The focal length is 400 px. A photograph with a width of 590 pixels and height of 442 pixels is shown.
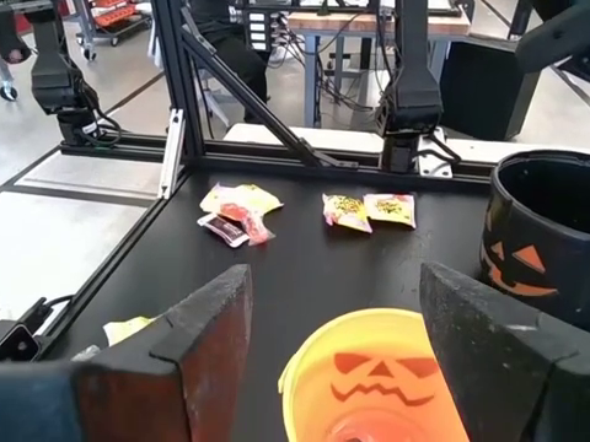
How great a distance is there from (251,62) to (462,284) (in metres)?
2.10

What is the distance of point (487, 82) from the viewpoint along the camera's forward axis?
2.32 m

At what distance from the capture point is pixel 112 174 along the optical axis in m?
2.29

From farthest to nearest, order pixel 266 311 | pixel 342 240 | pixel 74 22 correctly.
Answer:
1. pixel 74 22
2. pixel 342 240
3. pixel 266 311

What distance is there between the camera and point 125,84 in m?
3.27

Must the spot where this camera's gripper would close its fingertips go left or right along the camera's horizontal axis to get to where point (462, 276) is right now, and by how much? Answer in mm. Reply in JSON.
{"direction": "right", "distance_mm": 29}

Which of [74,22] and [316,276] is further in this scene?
[74,22]

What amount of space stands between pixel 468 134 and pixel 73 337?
8.479 feet

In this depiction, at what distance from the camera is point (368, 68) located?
312.9 cm

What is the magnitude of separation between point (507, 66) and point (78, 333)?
8.106 feet

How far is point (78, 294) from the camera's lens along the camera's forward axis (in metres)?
0.47

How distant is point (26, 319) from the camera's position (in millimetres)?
393

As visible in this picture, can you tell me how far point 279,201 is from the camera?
2.039ft

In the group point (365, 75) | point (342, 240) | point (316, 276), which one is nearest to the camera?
point (316, 276)

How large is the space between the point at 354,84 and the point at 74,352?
2.95 metres

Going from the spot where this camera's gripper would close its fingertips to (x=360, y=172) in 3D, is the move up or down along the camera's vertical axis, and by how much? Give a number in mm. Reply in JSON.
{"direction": "up", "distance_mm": 97}

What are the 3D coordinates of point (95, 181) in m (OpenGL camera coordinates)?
(-1.128, 0.226, -2.243)

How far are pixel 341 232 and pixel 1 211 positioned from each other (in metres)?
2.14

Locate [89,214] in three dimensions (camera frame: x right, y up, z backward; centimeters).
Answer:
(-102.9, 3.4, -198.6)

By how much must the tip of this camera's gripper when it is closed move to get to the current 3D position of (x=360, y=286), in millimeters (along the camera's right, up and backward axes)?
(68, -60, -369)

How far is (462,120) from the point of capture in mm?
2521

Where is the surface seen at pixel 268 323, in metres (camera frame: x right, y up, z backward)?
(-0.029, -0.112, -0.437)

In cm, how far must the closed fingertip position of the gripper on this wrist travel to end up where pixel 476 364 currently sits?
4.1

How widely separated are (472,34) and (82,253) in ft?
8.05

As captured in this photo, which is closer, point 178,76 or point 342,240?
point 342,240

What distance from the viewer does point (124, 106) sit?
296.5 cm

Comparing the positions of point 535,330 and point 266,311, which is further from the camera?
point 266,311
